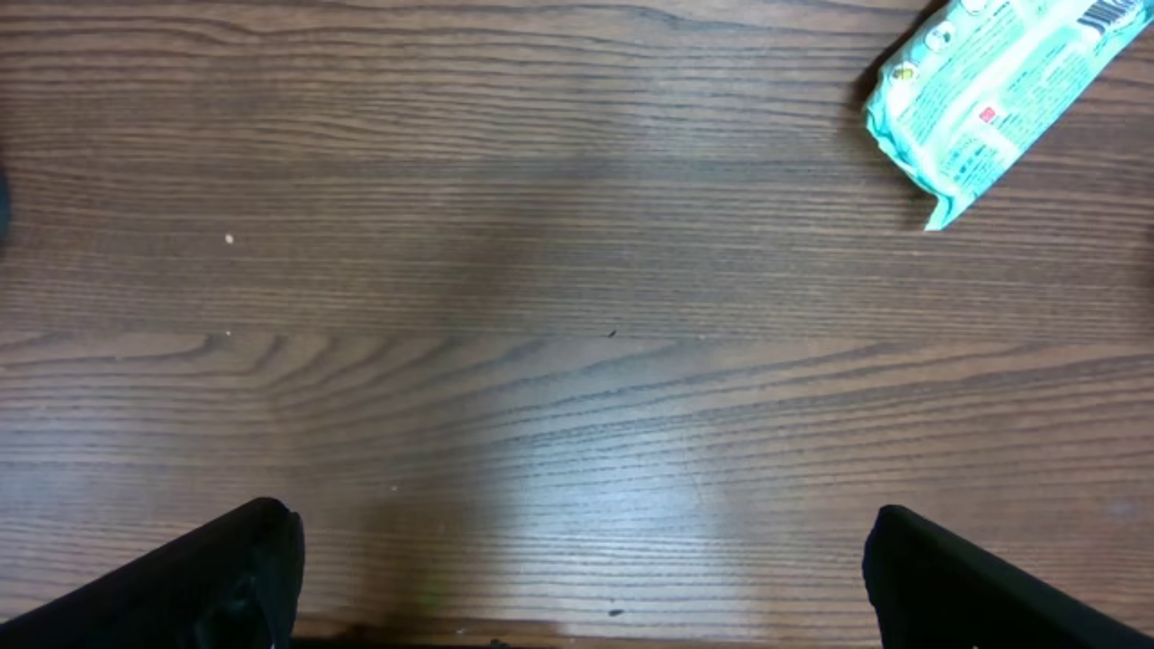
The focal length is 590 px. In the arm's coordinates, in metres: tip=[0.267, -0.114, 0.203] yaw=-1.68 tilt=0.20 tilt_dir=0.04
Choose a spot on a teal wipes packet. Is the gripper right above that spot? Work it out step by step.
Teal wipes packet: pixel (999, 62)
Where the gripper would land: (590, 286)
Offset right in the picture: about 0.169 m
Offset up in the picture: about 0.104 m
Picture right, in the arm's axes = (cos(yaw), sin(yaw)) = (cos(-1.68), sin(-1.68)) = (-0.109, -0.994)
Picture up, in the arm's axes = (-sin(yaw), cos(yaw)) = (0.994, -0.109)
Move = offset right * picture right + offset up * picture up = 0.169 * (-0.109, -0.994) + 0.104 * (0.994, -0.109) = (0.085, -0.179) m
Goal = tip + move = (0.267, -0.114) + (0.085, -0.179) = (0.352, -0.293) m
Length of the move = sqrt(0.085^2 + (-0.179)^2) = 0.198 m
Lined up (within 0.02 m)? 0.198 >= 0.02, so no
